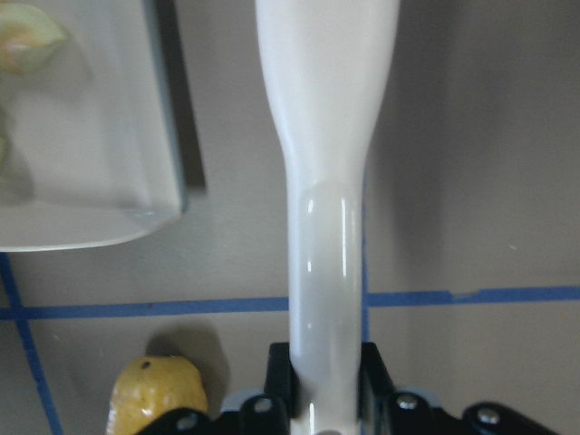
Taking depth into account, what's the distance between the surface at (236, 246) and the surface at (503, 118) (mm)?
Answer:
About 167 millimetres
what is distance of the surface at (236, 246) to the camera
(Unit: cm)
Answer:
About 25.9 centimetres
